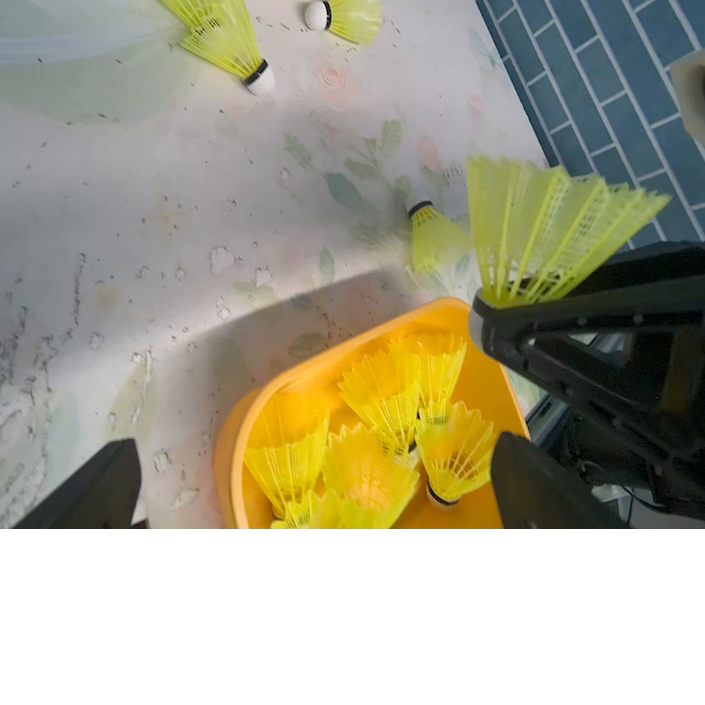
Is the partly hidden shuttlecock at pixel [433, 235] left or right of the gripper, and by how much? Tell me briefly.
Roughly 12 cm to the right.
